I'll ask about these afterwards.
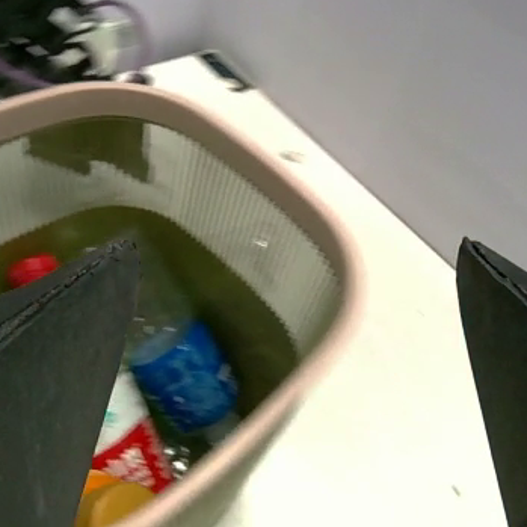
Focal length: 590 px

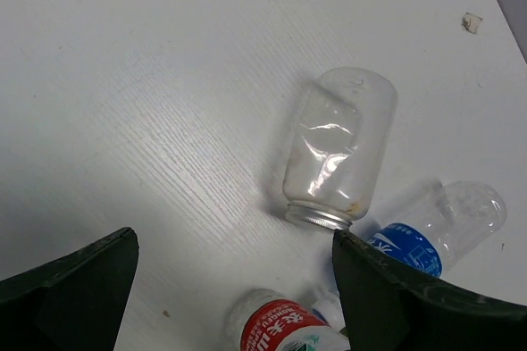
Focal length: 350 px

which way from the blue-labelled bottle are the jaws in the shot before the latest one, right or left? right
